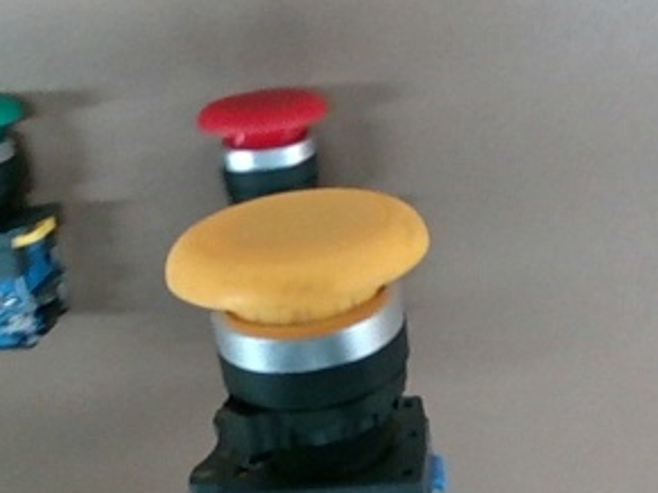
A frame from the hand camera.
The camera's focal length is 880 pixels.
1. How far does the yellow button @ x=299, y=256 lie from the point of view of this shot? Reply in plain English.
Roughly 131 mm from the viewpoint.
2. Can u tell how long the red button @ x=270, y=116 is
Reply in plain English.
It's 36 mm long.
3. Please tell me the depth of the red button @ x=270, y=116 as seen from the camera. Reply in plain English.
The red button @ x=270, y=116 sits about 252 mm away.
